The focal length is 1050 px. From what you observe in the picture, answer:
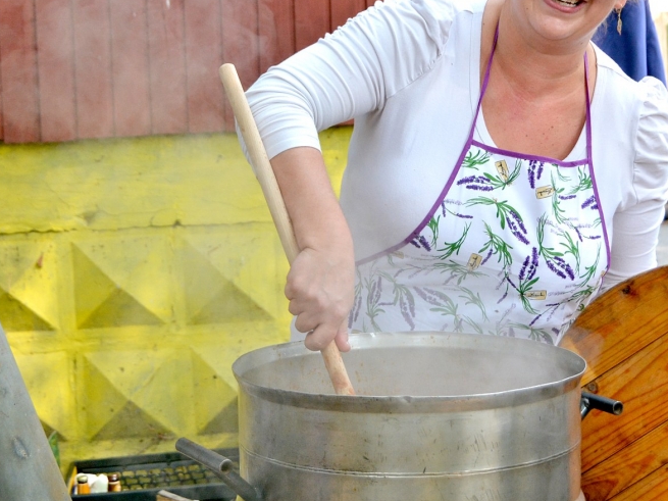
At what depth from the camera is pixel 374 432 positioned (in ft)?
4.44

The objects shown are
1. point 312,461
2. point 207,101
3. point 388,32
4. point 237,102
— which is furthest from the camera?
point 207,101

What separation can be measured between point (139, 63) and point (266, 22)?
1.70 feet

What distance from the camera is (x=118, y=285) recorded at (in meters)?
4.10

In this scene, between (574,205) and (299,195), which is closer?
(299,195)

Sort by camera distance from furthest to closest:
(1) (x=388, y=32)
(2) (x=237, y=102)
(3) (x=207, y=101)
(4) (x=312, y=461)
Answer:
(3) (x=207, y=101), (1) (x=388, y=32), (2) (x=237, y=102), (4) (x=312, y=461)

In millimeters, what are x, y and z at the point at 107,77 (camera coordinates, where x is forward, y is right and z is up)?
(3977, -865, 663)

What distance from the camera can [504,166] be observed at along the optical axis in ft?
7.21

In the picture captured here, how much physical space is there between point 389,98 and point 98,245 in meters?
2.18

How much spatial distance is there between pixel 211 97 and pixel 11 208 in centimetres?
88

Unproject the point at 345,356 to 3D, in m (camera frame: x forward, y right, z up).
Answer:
(1.93, 0.02, -0.19)

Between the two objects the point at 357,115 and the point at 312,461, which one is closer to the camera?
the point at 312,461

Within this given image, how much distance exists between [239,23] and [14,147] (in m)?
0.98

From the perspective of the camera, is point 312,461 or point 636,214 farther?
point 636,214

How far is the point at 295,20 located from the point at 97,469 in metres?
1.90

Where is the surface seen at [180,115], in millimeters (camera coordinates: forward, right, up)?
(4032, -595, 521)

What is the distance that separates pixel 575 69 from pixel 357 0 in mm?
1962

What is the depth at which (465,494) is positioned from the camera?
1386 mm

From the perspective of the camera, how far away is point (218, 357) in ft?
13.8

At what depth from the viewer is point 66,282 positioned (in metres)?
4.10

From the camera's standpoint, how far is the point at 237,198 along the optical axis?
4.11m

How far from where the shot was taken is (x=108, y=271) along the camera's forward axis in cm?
409

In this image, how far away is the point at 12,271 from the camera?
13.3 feet
